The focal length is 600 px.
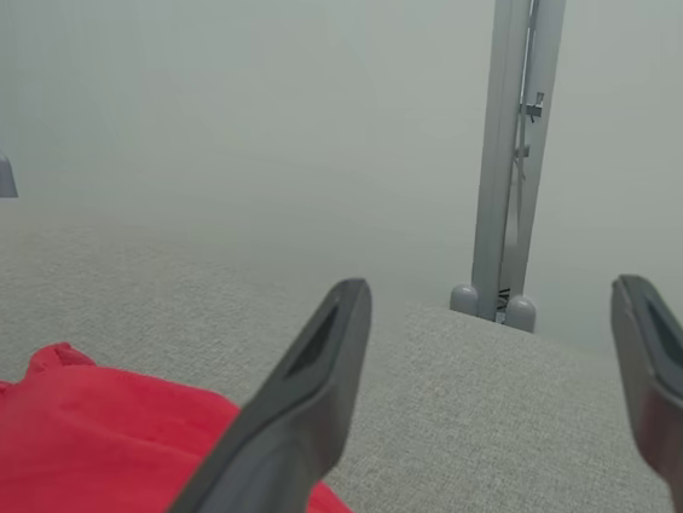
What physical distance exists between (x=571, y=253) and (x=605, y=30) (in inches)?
10.06

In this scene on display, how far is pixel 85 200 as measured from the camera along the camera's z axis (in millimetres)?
1150

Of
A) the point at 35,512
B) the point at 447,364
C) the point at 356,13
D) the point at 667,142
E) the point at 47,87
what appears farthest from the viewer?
the point at 47,87

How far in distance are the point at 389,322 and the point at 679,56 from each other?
39.8 centimetres

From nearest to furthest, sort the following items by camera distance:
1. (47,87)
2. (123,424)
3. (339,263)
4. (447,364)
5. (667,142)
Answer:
(123,424), (447,364), (667,142), (339,263), (47,87)

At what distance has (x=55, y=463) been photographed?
0.871 feet

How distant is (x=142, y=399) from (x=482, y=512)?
0.165 metres

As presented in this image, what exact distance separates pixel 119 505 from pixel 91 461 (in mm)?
28

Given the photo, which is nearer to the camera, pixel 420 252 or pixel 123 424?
pixel 123 424

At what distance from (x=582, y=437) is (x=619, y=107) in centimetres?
40.4

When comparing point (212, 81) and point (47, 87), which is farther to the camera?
point (47, 87)

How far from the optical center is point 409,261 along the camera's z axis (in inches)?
31.60

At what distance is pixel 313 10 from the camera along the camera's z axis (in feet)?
2.466

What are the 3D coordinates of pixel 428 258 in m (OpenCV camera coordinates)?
(0.113, 0.002, 0.783)

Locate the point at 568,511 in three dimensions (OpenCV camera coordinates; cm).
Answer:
(10.8, 12.5, 27.4)

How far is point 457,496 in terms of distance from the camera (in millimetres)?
287

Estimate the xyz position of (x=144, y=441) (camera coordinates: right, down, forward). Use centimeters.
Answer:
(-8.0, 7.7, 27.3)

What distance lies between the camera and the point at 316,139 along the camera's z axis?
819 mm

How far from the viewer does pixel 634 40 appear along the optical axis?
55.4cm

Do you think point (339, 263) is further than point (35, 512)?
Yes

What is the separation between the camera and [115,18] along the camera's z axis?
945 mm

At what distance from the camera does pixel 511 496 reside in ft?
0.933

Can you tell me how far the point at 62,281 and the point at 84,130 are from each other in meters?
0.646
